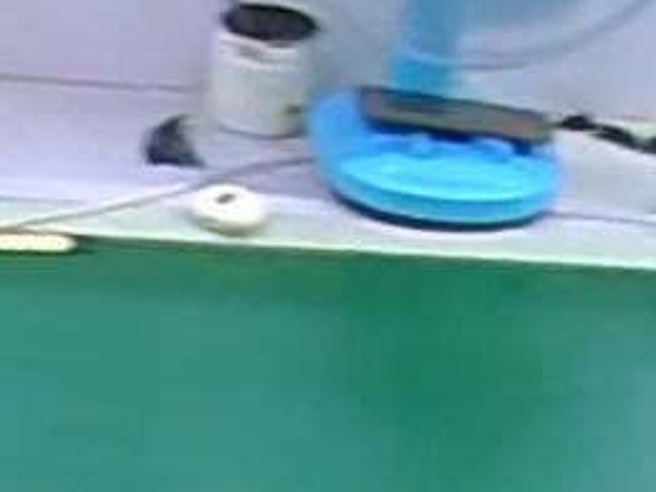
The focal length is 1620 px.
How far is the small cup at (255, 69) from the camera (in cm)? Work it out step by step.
Opposite edges: (261, 1), (261, 139)
Physical size ~ 12.6 cm
Size in the image = 139 - 1 = 138 px
Depth = focal length * physical size / size in the image = 1620 * 12.6 / 138 = 147.9 cm
